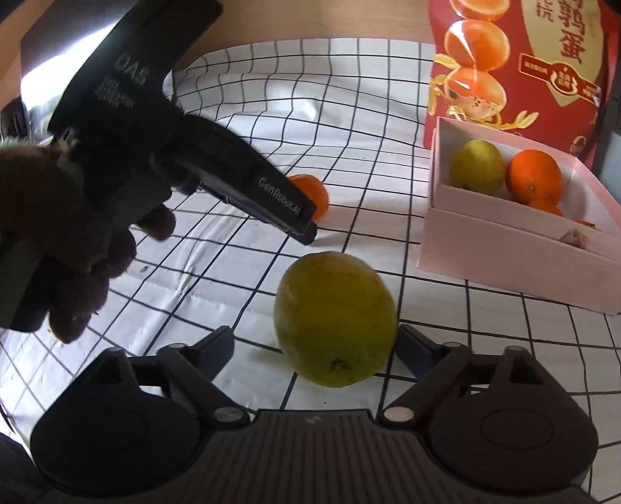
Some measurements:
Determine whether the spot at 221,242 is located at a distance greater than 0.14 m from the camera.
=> Yes.
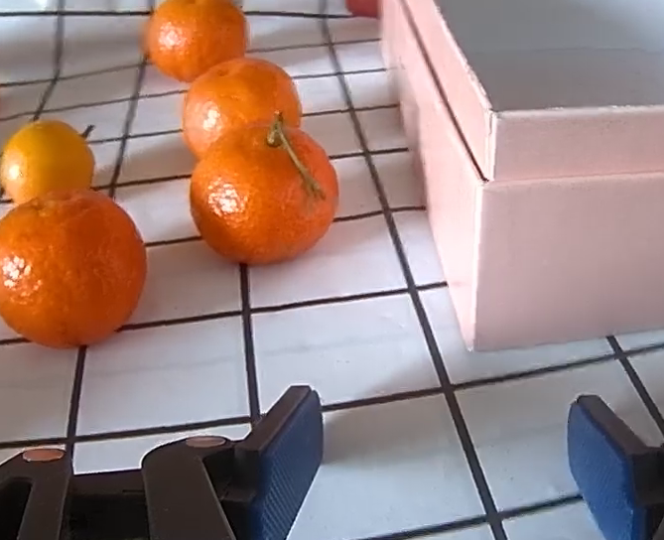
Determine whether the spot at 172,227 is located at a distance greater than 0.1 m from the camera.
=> Yes.
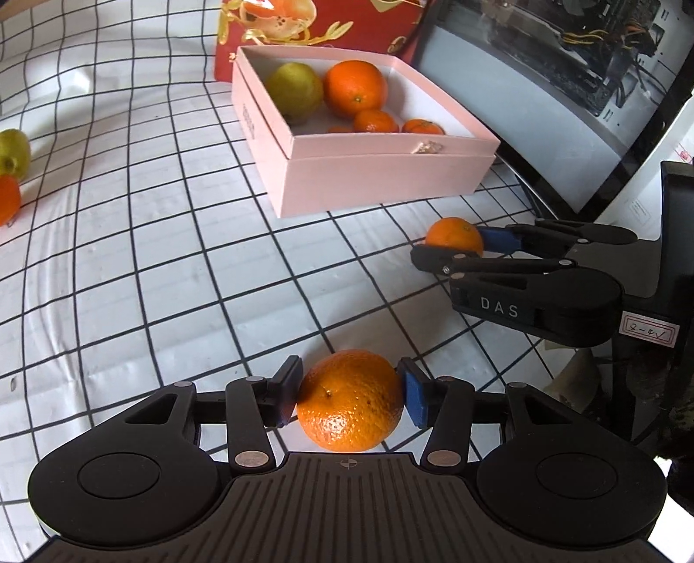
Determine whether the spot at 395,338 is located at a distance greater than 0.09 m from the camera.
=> Yes.
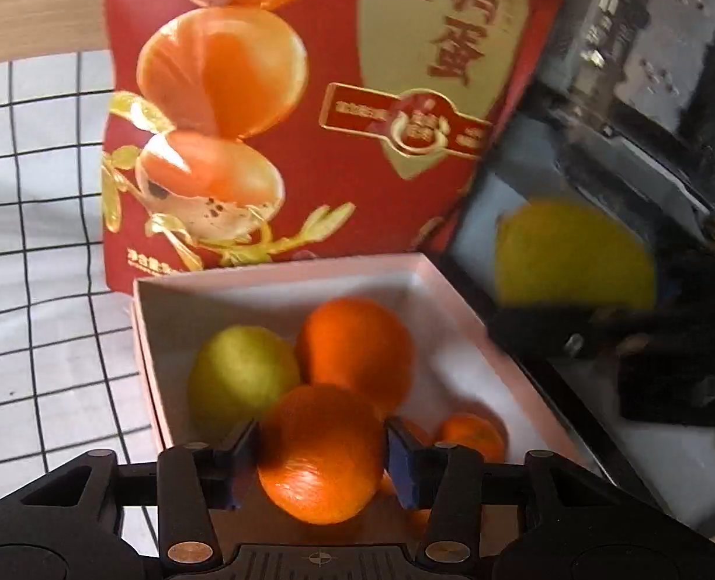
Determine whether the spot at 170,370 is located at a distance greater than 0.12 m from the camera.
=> Yes.
